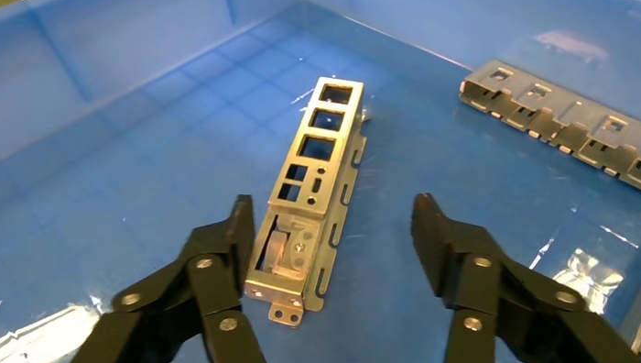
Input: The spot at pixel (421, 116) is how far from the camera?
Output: 25.0 cm
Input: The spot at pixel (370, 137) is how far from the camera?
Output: 24.0 cm
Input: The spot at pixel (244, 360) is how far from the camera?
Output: 8.0 cm
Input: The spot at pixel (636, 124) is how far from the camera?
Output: 21.5 cm
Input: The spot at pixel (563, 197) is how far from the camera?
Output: 20.6 cm
